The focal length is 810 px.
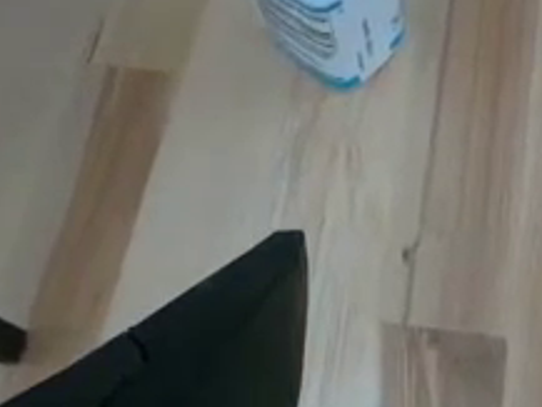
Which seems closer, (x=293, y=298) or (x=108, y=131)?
(x=293, y=298)

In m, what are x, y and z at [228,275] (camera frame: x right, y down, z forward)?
(-0.004, 0.008, 0.093)

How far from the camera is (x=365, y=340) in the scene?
25.9cm

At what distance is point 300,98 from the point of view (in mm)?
298

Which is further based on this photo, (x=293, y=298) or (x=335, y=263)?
(x=335, y=263)

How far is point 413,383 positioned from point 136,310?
0.095 m

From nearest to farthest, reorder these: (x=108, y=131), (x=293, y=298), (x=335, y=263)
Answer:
(x=293, y=298)
(x=335, y=263)
(x=108, y=131)

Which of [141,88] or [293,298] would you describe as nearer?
[293,298]

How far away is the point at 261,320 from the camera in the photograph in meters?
0.083

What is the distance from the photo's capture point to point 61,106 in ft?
1.047

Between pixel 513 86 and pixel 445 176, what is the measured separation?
4.3cm

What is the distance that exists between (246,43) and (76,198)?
84mm

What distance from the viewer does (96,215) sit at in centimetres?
29.8

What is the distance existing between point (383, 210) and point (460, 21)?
0.081 m

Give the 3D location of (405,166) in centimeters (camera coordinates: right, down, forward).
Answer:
(4.7, -1.3, 27.8)

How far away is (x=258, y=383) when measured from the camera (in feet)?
0.279

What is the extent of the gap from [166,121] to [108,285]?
6.3cm

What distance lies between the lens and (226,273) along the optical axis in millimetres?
95

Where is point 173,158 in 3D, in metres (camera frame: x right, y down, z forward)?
(-0.034, -0.017, 0.300)

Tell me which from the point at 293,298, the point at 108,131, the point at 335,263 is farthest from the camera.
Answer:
the point at 108,131

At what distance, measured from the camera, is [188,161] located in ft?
0.977

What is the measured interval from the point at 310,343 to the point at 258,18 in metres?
0.128

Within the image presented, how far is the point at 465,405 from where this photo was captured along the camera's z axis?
0.244 meters
